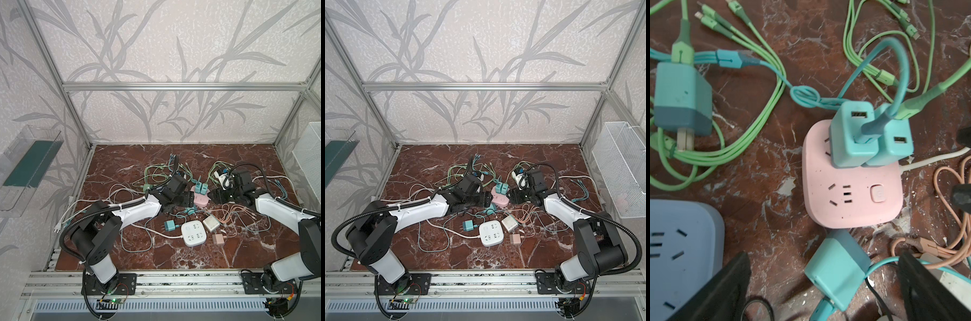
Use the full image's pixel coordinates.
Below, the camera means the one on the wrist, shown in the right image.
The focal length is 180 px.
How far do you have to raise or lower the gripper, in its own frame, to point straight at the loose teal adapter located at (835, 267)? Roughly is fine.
Roughly 5 centimetres down.
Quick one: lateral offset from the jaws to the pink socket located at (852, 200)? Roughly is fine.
3 centimetres right or so.
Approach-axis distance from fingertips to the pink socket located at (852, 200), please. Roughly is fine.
The pink socket located at (852, 200) is 7 centimetres ahead.
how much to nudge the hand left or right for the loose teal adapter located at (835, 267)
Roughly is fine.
That's 1 centimetre right.
